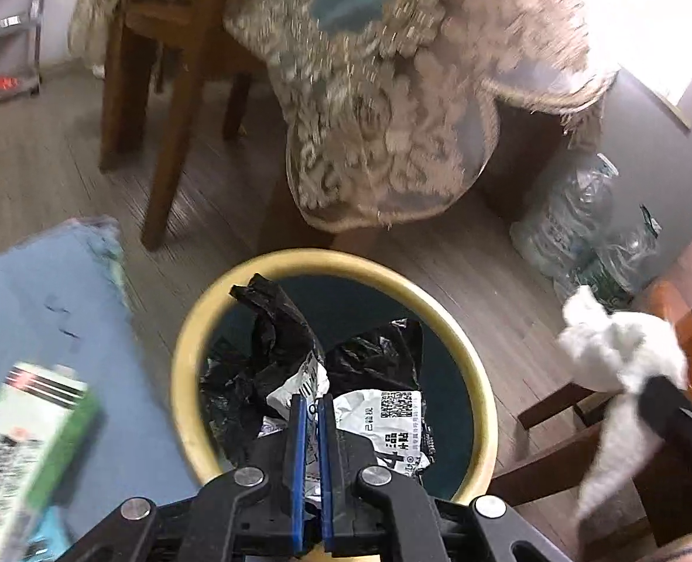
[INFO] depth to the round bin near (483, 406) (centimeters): 28
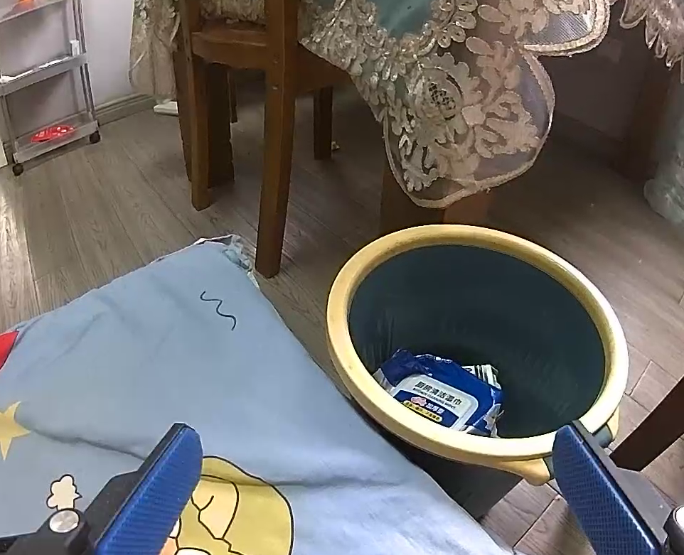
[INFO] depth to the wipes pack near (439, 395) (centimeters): 45
